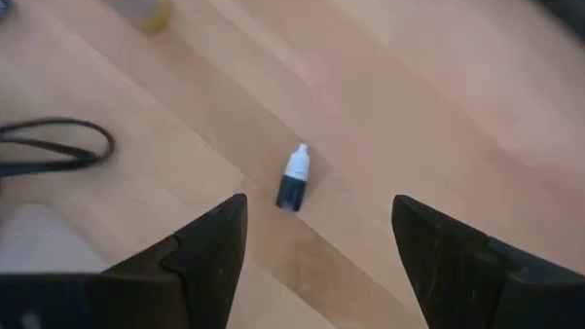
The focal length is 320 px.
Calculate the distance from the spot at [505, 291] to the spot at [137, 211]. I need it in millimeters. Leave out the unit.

238

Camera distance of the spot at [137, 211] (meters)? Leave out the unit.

0.237

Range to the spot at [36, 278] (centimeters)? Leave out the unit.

3.6

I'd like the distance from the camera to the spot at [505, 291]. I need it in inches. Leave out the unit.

2.3

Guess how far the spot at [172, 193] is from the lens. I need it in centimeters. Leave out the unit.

23.6

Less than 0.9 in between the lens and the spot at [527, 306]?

no

